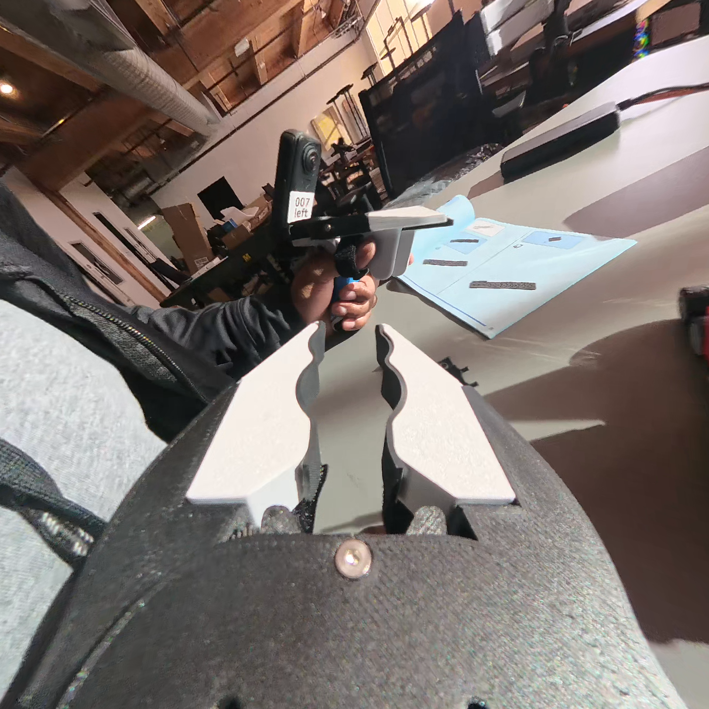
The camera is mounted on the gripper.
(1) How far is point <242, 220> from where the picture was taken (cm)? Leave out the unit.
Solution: 239.3
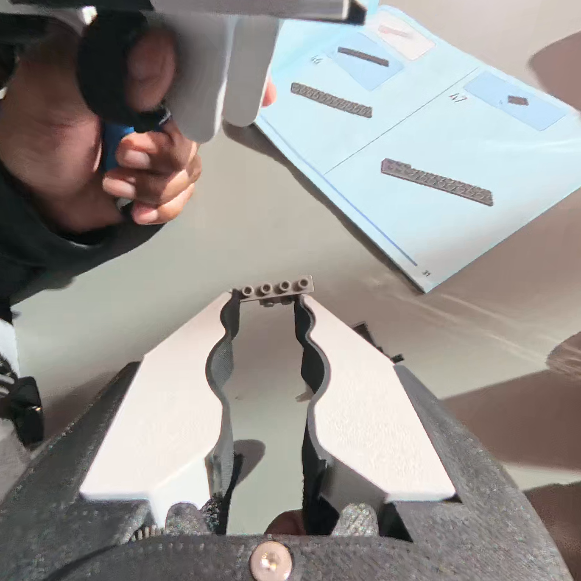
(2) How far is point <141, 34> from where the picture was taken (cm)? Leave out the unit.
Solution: 13.3
